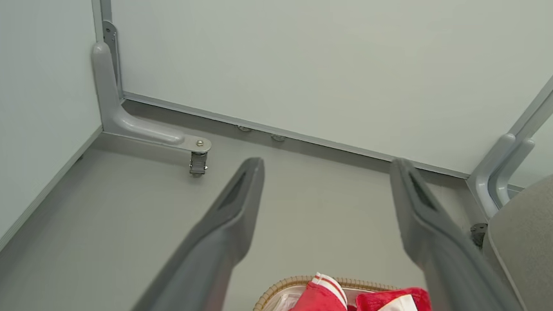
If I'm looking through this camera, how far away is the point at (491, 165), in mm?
About 789 millimeters

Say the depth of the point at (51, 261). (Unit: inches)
About 21.3 inches

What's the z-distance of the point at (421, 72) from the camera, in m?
About 0.664 meters

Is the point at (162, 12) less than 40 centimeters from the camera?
No

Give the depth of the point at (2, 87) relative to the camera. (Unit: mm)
About 402 millimeters

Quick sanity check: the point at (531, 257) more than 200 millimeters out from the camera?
Yes

